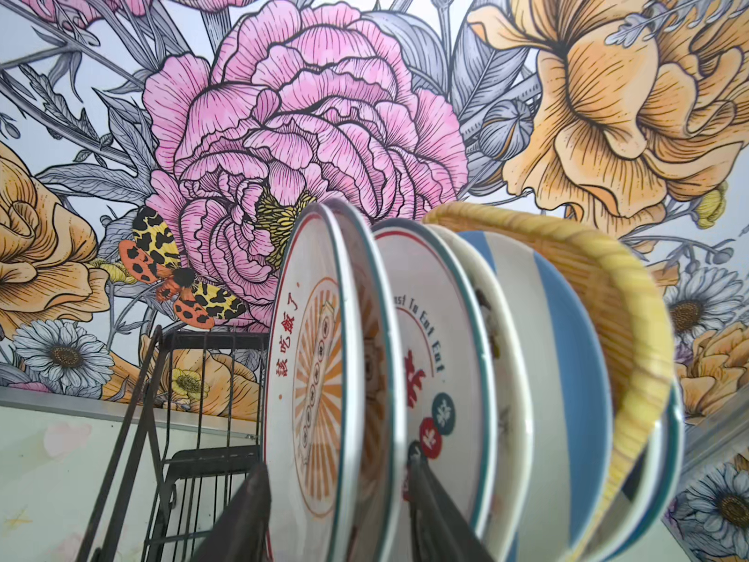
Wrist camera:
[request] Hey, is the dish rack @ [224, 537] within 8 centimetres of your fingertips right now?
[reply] yes
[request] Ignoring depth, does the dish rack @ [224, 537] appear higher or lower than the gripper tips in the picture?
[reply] lower
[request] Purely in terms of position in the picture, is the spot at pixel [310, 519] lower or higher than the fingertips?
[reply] lower
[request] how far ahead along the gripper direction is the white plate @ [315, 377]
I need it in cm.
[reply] 6.6 centimetres
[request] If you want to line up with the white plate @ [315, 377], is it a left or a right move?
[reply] left
